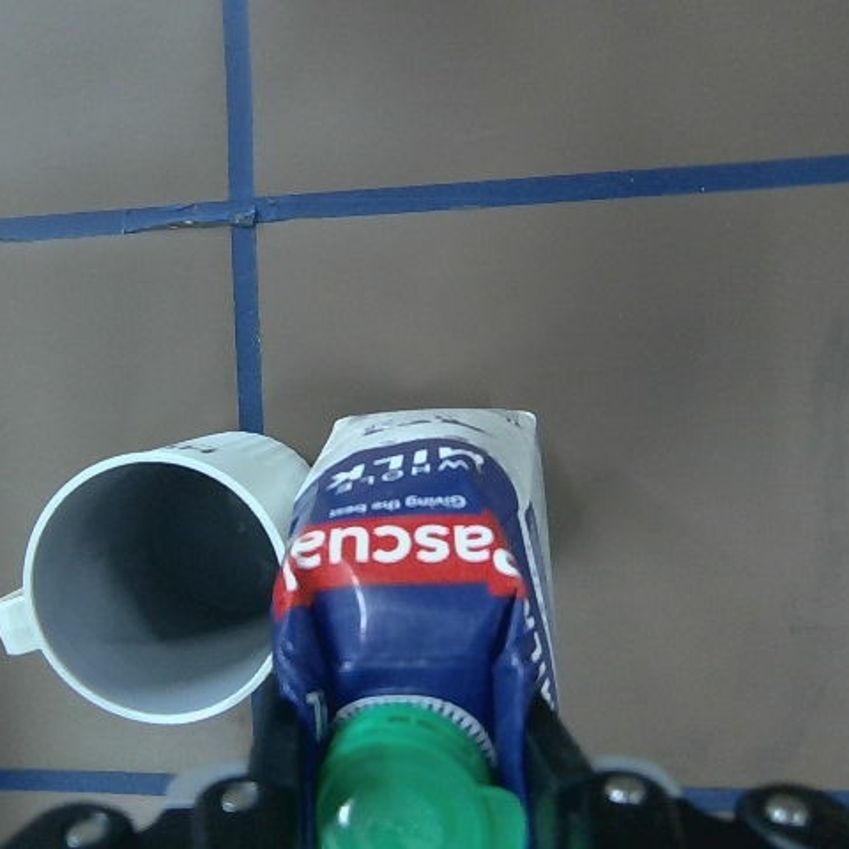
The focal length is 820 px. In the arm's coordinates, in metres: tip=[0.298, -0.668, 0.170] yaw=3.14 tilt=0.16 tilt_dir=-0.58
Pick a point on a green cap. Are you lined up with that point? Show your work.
Green cap: at (404, 777)
Where the gripper would land: (400, 723)
Offset right in the image ≈ 0.003 m
Offset up in the image ≈ 0.003 m
Image right, in the arm's axes = (cos(yaw), sin(yaw)) = (cos(3.14), sin(3.14)) = (-1.000, 0.002)
Image up, in the arm's axes = (-sin(yaw), cos(yaw)) = (-0.002, -1.000)
Move = offset right * image right + offset up * image up = 0.003 * (-1.000, 0.002) + 0.003 * (-0.002, -1.000) = (-0.003, -0.003) m
New position = tip + move = (0.298, -0.668) + (-0.003, -0.003) = (0.295, -0.671) m
Length of the move = sqrt((-0.003)^2 + (-0.003)^2) = 0.004 m
Lined up (within 0.02 m)? 0.004 < 0.02, so yes
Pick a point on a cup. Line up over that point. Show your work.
Cup: at (152, 556)
Where the gripper would land: (400, 723)
Offset right in the image ≈ -0.110 m
Offset up in the image ≈ 0.006 m
Image right, in the arm's axes = (cos(yaw), sin(yaw)) = (cos(3.14), sin(3.14)) = (-1.000, 0.002)
Image up, in the arm's axes = (-sin(yaw), cos(yaw)) = (-0.002, -1.000)
Move = offset right * image right + offset up * image up = -0.110 * (-1.000, 0.002) + 0.006 * (-0.002, -1.000) = (0.110, -0.006) m
New position = tip + move = (0.298, -0.668) + (0.110, -0.006) = (0.408, -0.674) m
Length of the move = sqrt(0.110^2 + (-0.006)^2) = 0.110 m
Already lined up (within 0.02 m)? 0.110 >= 0.02, so no
